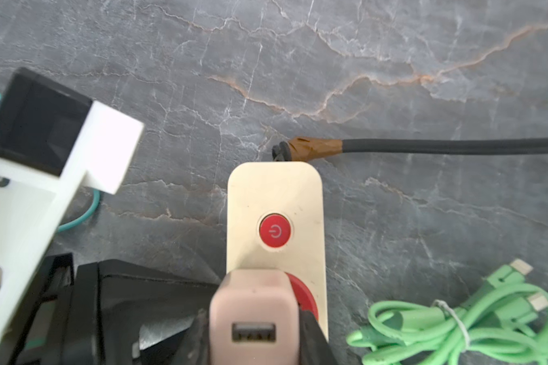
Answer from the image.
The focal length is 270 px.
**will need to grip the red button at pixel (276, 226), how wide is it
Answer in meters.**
Around 0.014 meters, I'd say.

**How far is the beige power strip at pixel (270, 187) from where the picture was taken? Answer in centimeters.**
Roughly 13.1 centimeters.

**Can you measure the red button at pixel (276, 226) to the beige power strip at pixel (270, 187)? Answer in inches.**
I'd say 0.7 inches.

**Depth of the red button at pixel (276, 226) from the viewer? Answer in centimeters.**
I'd estimate 12.8 centimeters.

